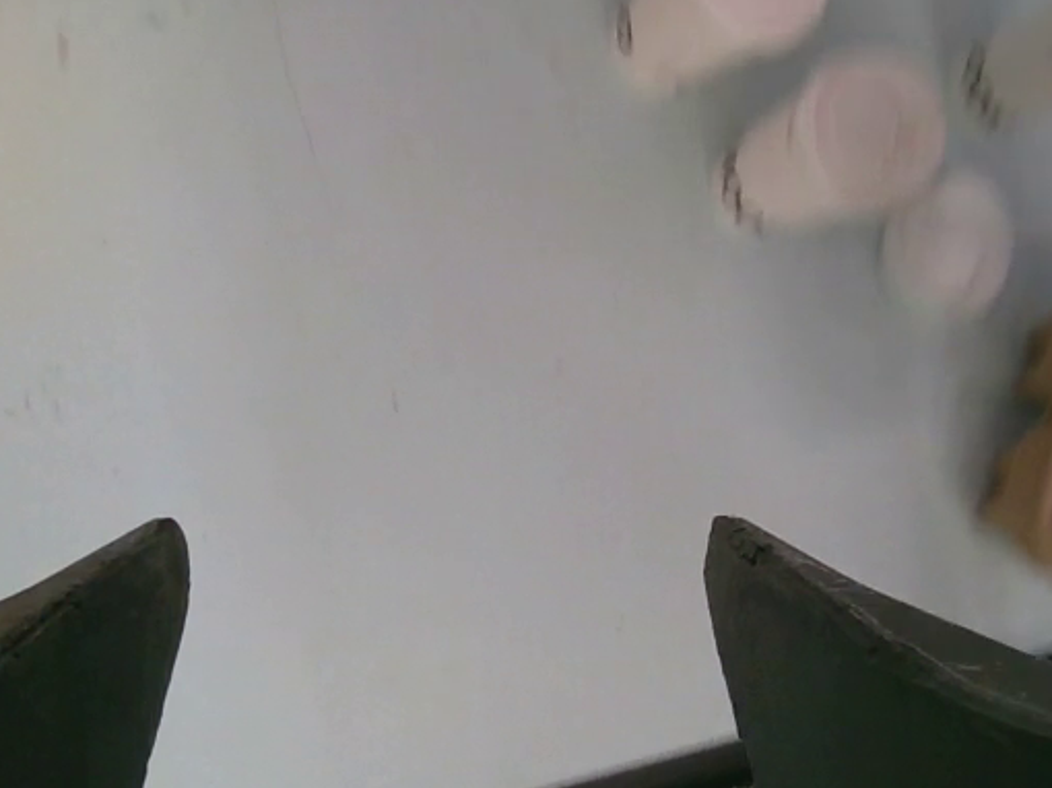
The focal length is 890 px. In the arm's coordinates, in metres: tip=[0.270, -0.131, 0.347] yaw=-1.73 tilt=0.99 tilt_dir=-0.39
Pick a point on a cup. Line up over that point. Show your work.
Cup: pixel (725, 5)
Going straight down, the gripper lands at: (236, 510)
Error right in the picture ≈ 0.232 m
Error up in the picture ≈ 0.261 m
Picture right, in the arm's axes = (cos(yaw), sin(yaw)) = (cos(-1.73), sin(-1.73)) = (-0.159, -0.987)
Picture up, in the arm's axes = (-sin(yaw), cos(yaw)) = (0.987, -0.159)
Move = error right × picture right + error up × picture up = 0.232 × (-0.159, -0.987) + 0.261 × (0.987, -0.159) = (0.221, -0.270) m
New position = tip + move = (0.270, -0.131) + (0.221, -0.270) = (0.491, -0.401) m
Distance to move = √(0.221² + (-0.270)²) = 0.349 m
Lined up before moving (within 0.02 m)? 0.349 ≥ 0.02, so no
